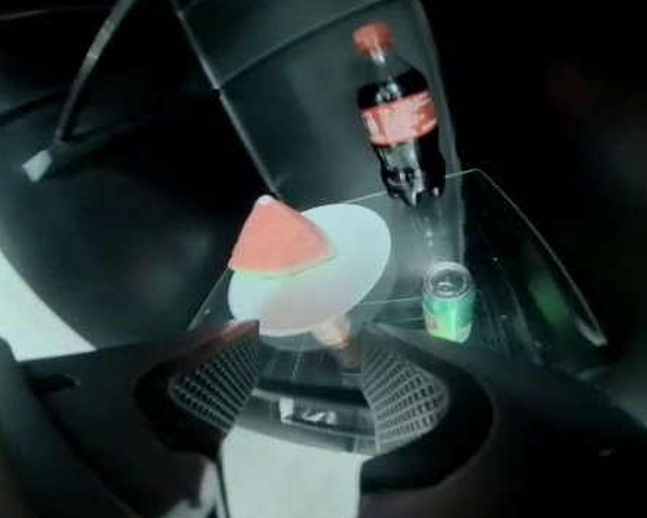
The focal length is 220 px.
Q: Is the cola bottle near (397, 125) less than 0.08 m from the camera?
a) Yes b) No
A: b) No
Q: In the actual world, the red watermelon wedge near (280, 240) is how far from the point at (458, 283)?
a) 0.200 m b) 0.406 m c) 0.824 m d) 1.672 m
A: a) 0.200 m
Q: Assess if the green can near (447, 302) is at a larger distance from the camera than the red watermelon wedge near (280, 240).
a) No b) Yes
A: b) Yes
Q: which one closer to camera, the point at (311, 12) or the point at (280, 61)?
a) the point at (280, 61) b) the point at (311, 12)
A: b) the point at (311, 12)
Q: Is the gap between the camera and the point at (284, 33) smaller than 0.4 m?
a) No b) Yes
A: b) Yes
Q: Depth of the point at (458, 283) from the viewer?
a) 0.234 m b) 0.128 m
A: a) 0.234 m
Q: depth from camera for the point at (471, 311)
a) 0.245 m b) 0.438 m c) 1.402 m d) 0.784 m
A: a) 0.245 m
